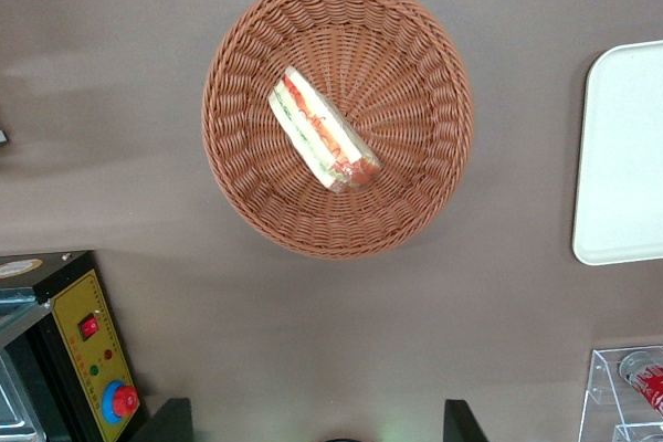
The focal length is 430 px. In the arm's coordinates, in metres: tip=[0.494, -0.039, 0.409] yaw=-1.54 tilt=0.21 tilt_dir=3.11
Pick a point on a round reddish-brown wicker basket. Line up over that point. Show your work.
Round reddish-brown wicker basket: at (378, 55)
Going straight down, the gripper lands at: (345, 194)
Offset right in the picture ≈ 0.040 m
Offset up in the picture ≈ 0.155 m
Picture right, in the arm's axes = (cos(yaw), sin(yaw)) = (cos(-1.54), sin(-1.54)) = (0.031, -1.000)
Picture up, in the arm's axes = (-sin(yaw), cos(yaw)) = (1.000, 0.031)
Move = offset right * picture right + offset up * picture up = 0.040 * (0.031, -1.000) + 0.155 * (1.000, 0.031) = (0.156, -0.035) m
New position = tip + move = (0.494, -0.039) + (0.156, -0.035) = (0.650, -0.074) m
Distance to move = sqrt(0.156^2 + (-0.035)^2) = 0.160 m
Lined up already (within 0.02 m)? 0.160 >= 0.02, so no
